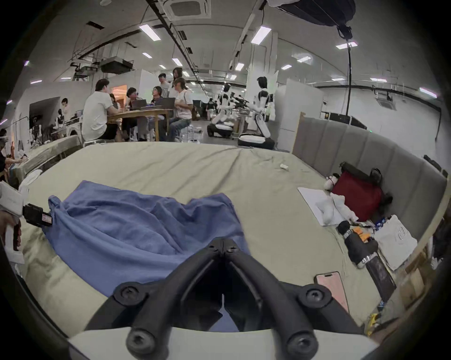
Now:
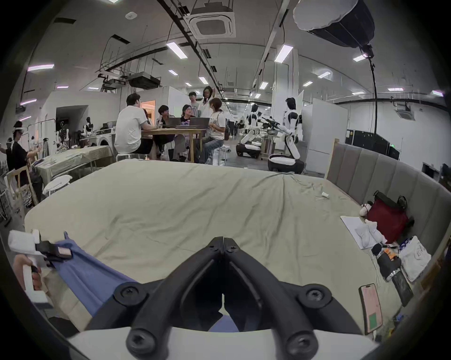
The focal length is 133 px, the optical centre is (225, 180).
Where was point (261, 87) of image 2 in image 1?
[236, 68]
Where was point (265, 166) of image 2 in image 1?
[235, 146]
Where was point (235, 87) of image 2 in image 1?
[210, 68]
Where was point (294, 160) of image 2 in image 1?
[264, 138]
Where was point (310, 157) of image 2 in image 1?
[282, 136]
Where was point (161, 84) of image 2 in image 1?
[133, 68]
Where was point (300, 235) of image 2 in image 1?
[238, 206]
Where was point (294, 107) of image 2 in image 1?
[265, 86]
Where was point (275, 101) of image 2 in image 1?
[250, 82]
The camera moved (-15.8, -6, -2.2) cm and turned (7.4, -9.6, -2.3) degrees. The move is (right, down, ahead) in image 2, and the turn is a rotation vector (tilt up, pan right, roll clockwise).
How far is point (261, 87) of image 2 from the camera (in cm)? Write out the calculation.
In image 1: (236, 68)
Lens distortion: too large to triangulate
Depth by eye ≈ 576.2 cm
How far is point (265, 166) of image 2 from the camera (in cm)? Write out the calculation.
In image 1: (235, 146)
Lens distortion: small
Corrected for the turn = (235, 146) rotated by (-7.4, 9.6, 2.3) degrees = (258, 164)
Disparity in x = 258 - 265 = -7 px, too small to triangulate
Depth by eye ≈ 298.1 cm
